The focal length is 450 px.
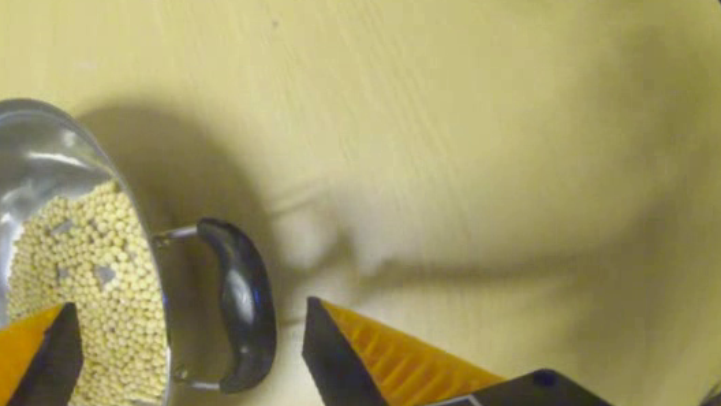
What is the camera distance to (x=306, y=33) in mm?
230

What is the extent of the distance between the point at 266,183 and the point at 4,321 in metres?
0.257

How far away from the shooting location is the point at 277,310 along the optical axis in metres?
0.224

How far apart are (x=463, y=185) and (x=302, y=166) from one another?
8.4cm

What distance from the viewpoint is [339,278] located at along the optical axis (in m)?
0.218

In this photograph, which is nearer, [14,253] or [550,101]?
[550,101]

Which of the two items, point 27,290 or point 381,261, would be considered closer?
point 381,261

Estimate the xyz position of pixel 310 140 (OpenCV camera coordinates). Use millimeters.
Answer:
(-26, -37, 226)

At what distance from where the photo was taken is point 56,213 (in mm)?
260

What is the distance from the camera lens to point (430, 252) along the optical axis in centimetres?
21.0

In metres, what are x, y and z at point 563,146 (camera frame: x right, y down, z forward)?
(0.103, -0.024, 0.199)

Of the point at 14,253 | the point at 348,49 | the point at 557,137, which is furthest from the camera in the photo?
the point at 14,253

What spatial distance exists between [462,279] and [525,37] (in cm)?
13.6

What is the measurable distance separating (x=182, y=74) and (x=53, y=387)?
0.220 metres

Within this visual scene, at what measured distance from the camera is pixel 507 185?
20.4cm

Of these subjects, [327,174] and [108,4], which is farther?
[108,4]

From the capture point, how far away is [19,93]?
0.282 meters

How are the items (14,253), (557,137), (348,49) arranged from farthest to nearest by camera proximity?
(14,253), (348,49), (557,137)

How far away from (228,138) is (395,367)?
175 mm

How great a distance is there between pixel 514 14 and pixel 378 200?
0.131 m

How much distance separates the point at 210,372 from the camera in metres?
0.225

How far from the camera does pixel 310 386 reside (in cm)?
21.7

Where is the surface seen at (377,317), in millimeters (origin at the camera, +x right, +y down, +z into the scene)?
(12, 64, 213)
